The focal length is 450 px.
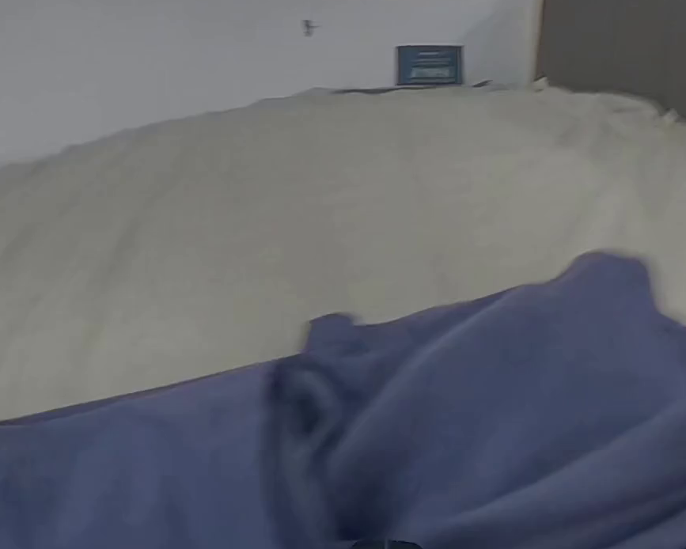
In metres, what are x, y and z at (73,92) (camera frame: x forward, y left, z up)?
(0.981, 0.689, 0.490)

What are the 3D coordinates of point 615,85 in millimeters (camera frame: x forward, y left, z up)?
(735, -518, 396)

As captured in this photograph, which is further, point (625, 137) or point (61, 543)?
point (625, 137)

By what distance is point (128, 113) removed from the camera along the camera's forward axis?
103.9 cm

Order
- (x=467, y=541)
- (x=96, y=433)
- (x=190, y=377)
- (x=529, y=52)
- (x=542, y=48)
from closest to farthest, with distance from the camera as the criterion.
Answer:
1. (x=467, y=541)
2. (x=96, y=433)
3. (x=190, y=377)
4. (x=542, y=48)
5. (x=529, y=52)

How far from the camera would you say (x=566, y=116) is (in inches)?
24.91

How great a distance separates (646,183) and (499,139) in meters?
0.19

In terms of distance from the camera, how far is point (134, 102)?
1.03 meters

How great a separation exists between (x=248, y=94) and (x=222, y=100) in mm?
65

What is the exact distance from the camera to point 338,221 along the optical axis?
343mm

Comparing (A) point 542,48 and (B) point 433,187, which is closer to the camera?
(B) point 433,187

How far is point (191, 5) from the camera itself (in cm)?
94.8

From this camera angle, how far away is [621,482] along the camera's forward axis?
0.10 m

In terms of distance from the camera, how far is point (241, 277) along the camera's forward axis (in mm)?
283

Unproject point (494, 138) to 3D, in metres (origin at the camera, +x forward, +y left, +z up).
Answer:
(0.526, -0.183, 0.175)

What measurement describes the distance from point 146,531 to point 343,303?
160mm

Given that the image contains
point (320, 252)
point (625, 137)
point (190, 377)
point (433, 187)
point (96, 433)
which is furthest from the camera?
point (625, 137)

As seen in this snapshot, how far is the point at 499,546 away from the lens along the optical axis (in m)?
0.10

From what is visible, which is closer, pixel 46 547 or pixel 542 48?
pixel 46 547

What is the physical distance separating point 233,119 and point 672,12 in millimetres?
788

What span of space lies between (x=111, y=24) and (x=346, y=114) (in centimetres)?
73.7

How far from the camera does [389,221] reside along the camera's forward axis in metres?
0.34

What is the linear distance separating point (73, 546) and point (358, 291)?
195 mm
